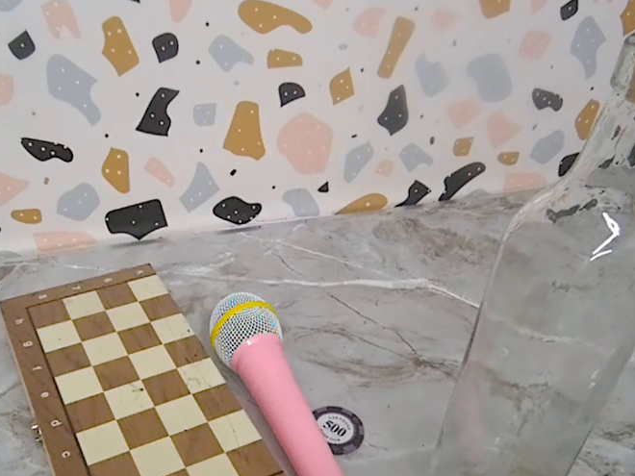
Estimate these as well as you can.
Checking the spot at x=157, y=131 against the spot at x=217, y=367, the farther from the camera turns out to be the spot at x=157, y=131.
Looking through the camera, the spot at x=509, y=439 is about thirty-two centimetres away.
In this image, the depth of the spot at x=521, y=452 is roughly thirty-two centimetres.
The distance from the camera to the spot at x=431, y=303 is fifty-six centimetres.
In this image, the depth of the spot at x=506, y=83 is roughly sixty-nine centimetres.
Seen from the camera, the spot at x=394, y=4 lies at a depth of sixty-one centimetres.
